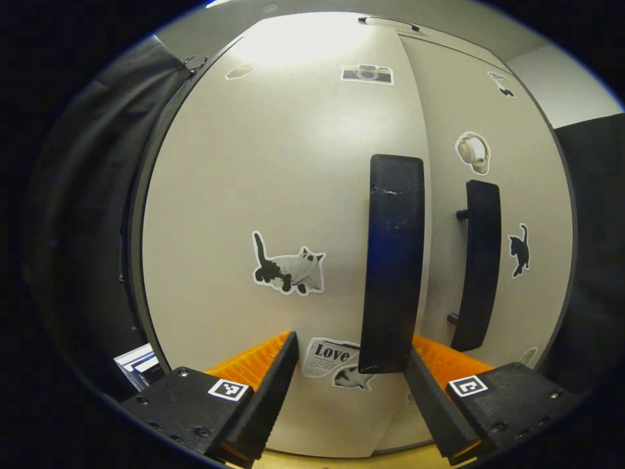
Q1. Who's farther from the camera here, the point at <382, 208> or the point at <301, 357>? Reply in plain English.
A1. It's the point at <301, 357>.

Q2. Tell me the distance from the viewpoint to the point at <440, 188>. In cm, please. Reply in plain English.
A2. 14.9 cm.

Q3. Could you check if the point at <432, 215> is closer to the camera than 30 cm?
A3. yes

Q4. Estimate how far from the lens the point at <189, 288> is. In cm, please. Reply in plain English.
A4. Close to 16.0 cm.

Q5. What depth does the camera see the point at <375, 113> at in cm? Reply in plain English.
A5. Around 14.8 cm.

